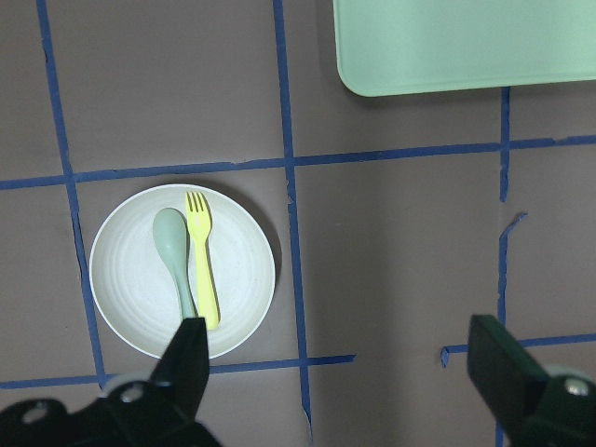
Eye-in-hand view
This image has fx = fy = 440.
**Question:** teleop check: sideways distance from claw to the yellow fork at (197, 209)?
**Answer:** The left/right gap between the gripper fingers and the yellow fork at (197, 209) measures 138 mm left.

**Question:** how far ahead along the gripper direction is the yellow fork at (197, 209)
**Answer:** The remaining forward travel before the fingers are even with the yellow fork at (197, 209) is 323 mm.

